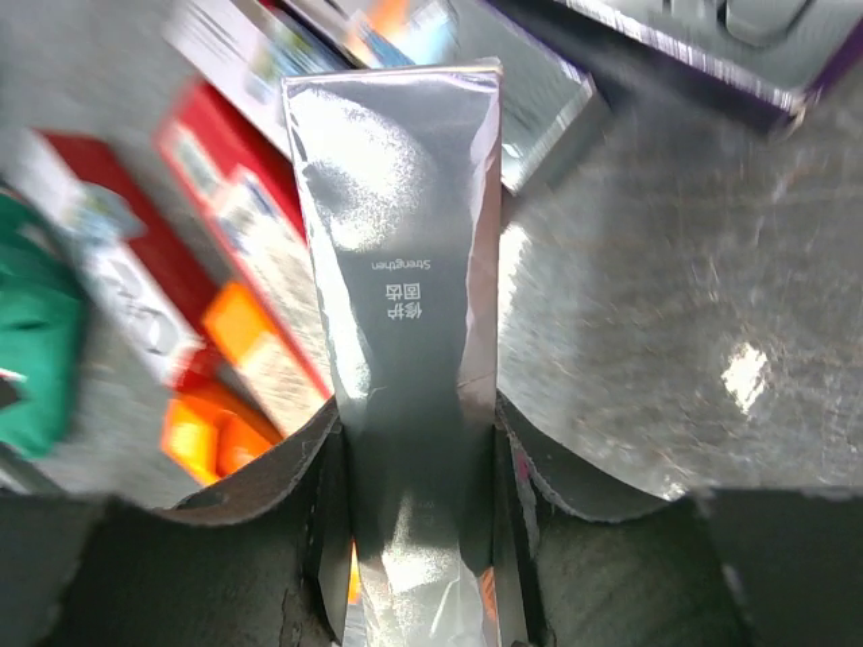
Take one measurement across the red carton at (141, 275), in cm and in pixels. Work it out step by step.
Real size ≈ 19.7 cm
Edge pixels: (29, 131), (214, 369)
Size in the image = √((214 - 29)² + (369 - 131)²) = 301 px
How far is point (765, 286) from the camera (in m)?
0.207
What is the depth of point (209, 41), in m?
0.262
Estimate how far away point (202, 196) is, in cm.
27.8
